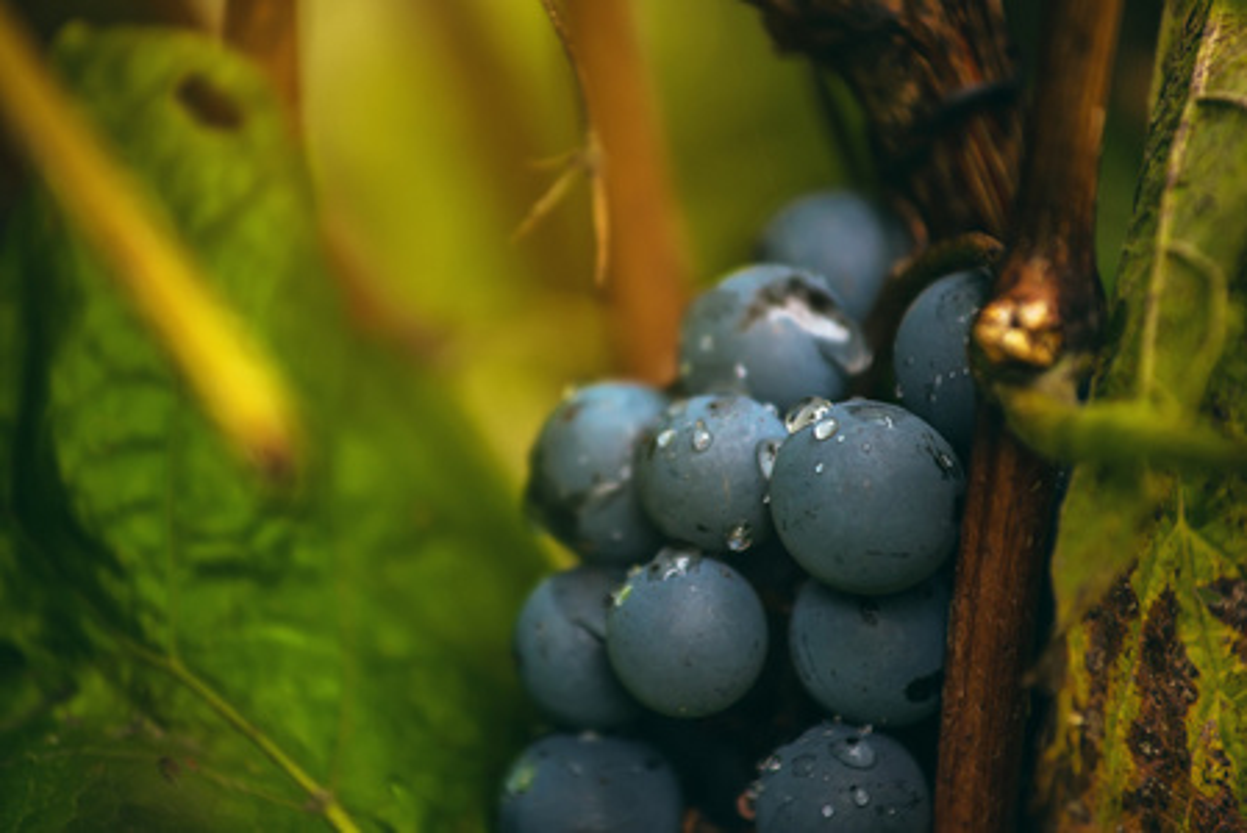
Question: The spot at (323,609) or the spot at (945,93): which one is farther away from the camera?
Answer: I'd go with the spot at (323,609).

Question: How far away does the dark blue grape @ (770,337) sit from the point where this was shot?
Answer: Around 0.134 m.

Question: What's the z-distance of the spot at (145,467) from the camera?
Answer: The camera is 0.152 m from the spot at (145,467).

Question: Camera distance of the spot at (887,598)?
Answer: I'd estimate 0.123 m.

